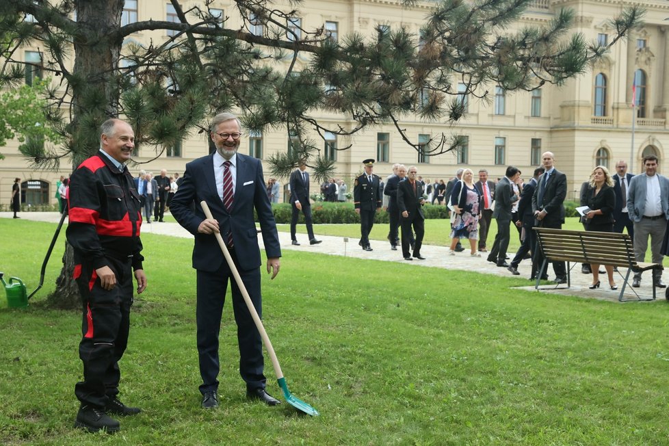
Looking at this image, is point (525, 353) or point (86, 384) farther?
point (525, 353)

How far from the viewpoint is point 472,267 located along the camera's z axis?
14.0 meters

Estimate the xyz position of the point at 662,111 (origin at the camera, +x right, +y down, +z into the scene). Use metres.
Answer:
(22.65, -7.72, 55.84)

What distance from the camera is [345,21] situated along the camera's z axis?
45.8 metres

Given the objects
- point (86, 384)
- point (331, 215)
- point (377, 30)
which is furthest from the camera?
point (331, 215)

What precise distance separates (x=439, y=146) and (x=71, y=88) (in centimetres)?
350

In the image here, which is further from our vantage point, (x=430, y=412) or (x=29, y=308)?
(x=29, y=308)

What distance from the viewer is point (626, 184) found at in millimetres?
13625

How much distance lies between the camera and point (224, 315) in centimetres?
863

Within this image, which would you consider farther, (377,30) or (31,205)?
(31,205)

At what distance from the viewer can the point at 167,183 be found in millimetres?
27828

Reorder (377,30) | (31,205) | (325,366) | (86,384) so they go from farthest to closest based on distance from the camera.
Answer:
(31,205)
(377,30)
(325,366)
(86,384)

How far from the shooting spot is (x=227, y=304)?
9.41m

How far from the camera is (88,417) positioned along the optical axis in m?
4.85

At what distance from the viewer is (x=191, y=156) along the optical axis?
4303 cm

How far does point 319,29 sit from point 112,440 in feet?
17.3

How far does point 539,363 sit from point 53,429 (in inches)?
150

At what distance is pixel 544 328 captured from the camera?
8.15 m

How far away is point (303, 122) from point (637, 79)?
172ft

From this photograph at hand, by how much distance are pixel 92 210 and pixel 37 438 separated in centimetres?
136

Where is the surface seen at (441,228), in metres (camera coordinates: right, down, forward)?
(3.31, 0.18, 24.97)

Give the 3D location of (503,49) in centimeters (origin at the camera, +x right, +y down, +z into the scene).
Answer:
(175, -180, 840)

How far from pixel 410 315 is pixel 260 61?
3.41 meters
